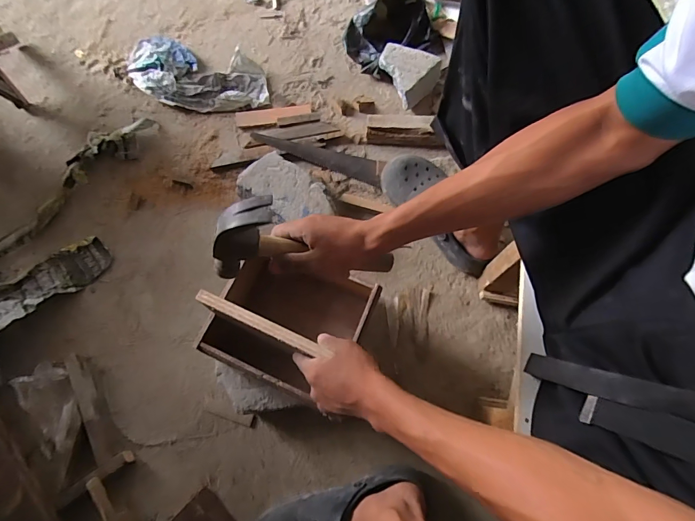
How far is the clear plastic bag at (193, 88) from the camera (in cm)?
92.1
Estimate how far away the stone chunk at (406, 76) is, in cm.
88.0
